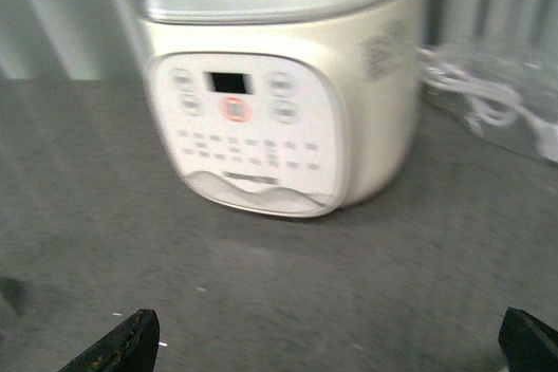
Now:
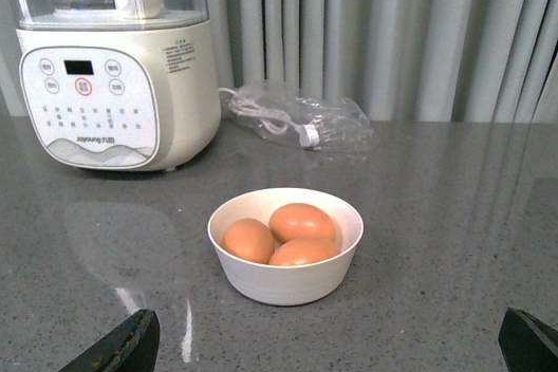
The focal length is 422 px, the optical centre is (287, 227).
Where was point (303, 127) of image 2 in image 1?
[555, 129]
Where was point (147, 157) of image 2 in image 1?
[322, 205]
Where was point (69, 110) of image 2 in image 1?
[214, 138]
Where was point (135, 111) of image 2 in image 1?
[310, 146]
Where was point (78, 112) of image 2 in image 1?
[228, 142]
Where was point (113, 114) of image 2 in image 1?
[277, 149]
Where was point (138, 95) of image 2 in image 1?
[316, 124]
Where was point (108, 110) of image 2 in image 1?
[270, 143]
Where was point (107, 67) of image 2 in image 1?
[271, 82]
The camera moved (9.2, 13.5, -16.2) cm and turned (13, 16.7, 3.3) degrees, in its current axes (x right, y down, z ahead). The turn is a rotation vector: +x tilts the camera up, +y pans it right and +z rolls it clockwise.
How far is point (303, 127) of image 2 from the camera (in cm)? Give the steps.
Same point in image 1: (555, 129)
Lens distortion: small
Corrected for the turn = (555, 129) rotated by (-13, -16.7, -3.3) degrees = (399, 223)
Shift in x = 399 - 303 = 96 px
Pixels from centre = 399 - 287 = 112 px
Depth = (focal length * move right - pixels from centre * move ahead) / shift = (422 * 9.2 - 112 * (-16.2)) / 96 = (3882.4 - (-1814.4)) / 96 = 5696.8 / 96 = 59.3 cm
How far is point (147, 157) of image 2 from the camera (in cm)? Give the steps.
Same point in image 1: (322, 205)
Lens distortion: small
Corrected for the turn = (322, 205) rotated by (-13, -16.7, -3.3) degrees = (198, 304)
Shift in y = 304 - 157 = 147 px
Pixels from centre = 304 - 227 = 77 px
Depth = (focal length * move down - pixels from centre * move ahead) / shift = (422 * 13.5 - 77 * (-16.2)) / 147 = (5697 - (-1247.4)) / 147 = 6944.4 / 147 = 47.2 cm
